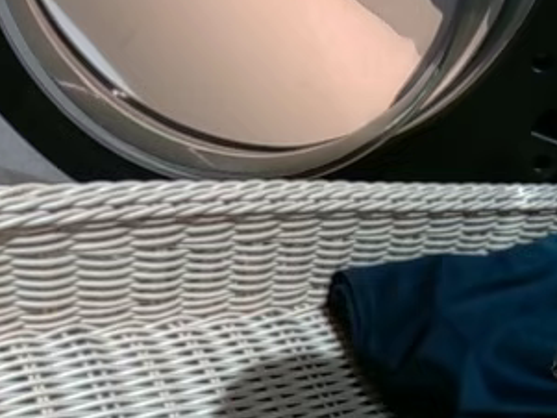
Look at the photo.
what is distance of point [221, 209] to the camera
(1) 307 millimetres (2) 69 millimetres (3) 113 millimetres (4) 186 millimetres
(1)
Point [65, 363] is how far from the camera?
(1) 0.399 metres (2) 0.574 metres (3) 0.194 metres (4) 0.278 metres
(4)
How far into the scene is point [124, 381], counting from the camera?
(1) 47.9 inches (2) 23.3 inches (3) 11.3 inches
(3)
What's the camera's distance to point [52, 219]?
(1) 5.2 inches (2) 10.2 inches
(2)
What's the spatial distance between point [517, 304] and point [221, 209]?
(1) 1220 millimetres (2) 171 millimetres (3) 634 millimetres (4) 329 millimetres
(2)
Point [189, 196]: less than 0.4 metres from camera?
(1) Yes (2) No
(1)
